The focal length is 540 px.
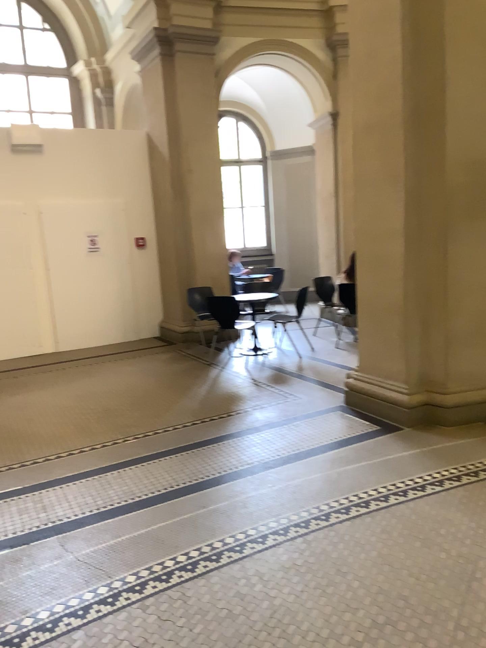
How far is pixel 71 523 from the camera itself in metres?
2.86

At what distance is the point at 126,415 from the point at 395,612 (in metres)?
3.02

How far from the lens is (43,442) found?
4.06 metres

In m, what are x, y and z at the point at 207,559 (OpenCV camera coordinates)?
(-0.17, 1.08, 2.46)

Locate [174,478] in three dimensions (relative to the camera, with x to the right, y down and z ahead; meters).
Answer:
(-0.43, 0.97, 3.34)

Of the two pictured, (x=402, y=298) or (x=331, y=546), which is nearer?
(x=331, y=546)

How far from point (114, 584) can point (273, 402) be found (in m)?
2.56

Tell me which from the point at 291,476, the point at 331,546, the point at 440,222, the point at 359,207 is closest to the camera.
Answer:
the point at 331,546

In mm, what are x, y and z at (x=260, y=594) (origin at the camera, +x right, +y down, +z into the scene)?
(68, 1110, 2201)

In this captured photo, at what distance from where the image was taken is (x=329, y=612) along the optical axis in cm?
207

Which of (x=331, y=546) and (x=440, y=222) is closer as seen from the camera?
(x=331, y=546)

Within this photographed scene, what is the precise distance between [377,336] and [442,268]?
73 cm

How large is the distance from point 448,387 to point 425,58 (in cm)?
231

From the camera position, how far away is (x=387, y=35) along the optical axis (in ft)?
12.2

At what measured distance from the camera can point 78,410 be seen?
4.82 meters

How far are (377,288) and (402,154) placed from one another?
992 mm

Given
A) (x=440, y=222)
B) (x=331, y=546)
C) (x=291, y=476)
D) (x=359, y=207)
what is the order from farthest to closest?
(x=359, y=207)
(x=440, y=222)
(x=291, y=476)
(x=331, y=546)

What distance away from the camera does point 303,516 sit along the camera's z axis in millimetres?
2783

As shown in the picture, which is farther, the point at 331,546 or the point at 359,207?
the point at 359,207

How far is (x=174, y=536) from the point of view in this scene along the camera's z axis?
2676 millimetres

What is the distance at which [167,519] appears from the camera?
2852 millimetres

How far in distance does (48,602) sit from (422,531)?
1.70 meters

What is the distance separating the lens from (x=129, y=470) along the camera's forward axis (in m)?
3.49
